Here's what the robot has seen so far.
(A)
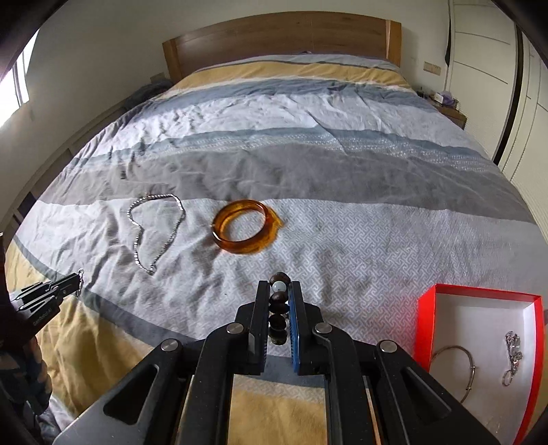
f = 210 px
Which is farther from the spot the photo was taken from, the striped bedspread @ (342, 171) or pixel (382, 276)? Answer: Seen from the camera, of the striped bedspread @ (342, 171) and pixel (382, 276) the further one is the striped bedspread @ (342, 171).
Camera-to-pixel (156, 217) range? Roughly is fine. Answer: From where the picture was taken, pixel (156, 217) is about 27cm away.
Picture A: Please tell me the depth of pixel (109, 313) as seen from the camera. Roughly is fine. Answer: From where the picture was taken, pixel (109, 313) is about 18cm away.
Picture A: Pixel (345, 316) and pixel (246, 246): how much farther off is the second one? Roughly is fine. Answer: The extra depth of pixel (246, 246) over pixel (345, 316) is 6cm.
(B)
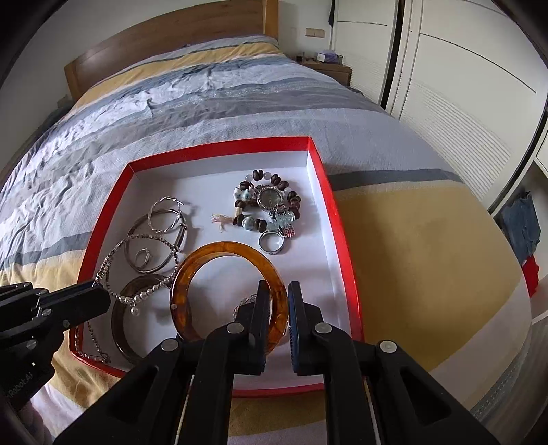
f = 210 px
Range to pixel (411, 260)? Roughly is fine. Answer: The depth of pixel (411, 260) is 15cm.
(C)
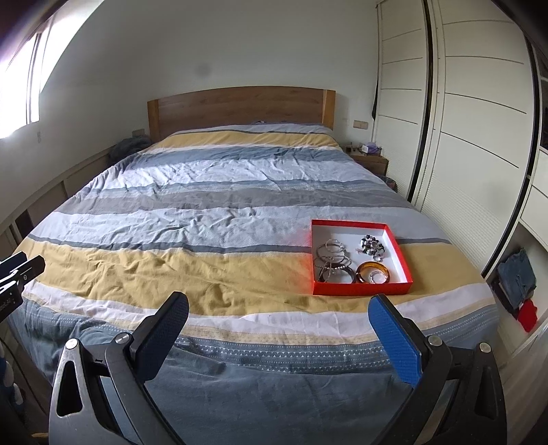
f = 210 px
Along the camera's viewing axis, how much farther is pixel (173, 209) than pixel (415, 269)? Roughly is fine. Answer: The extra depth of pixel (173, 209) over pixel (415, 269) is 20cm.
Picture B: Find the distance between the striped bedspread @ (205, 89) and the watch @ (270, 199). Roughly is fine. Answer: The straight-line distance between the striped bedspread @ (205, 89) and the watch @ (270, 199) is 48cm.
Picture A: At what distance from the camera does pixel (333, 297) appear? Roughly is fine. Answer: From the lens, pixel (333, 297) is about 18cm away.
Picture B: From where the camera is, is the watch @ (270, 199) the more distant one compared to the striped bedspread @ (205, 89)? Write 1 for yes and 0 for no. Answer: 0
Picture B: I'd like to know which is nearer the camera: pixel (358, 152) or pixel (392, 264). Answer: Depth-wise, of pixel (358, 152) and pixel (392, 264), the nearer is pixel (392, 264).
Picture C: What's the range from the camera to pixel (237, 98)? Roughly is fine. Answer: In camera coordinates, pixel (237, 98) has a depth of 165cm.
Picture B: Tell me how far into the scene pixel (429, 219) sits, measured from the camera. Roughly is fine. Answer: Measured from the camera, pixel (429, 219) is 18cm away.
